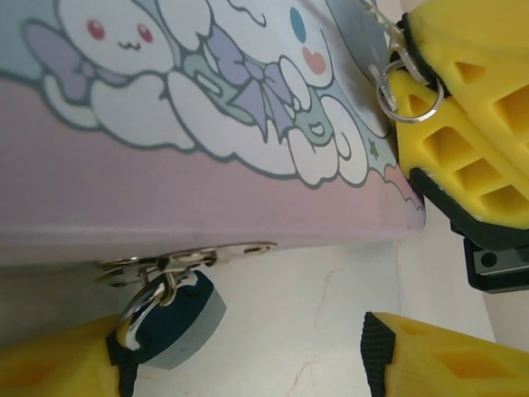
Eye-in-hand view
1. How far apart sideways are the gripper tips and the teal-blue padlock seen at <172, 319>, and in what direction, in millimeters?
19 millimeters left.
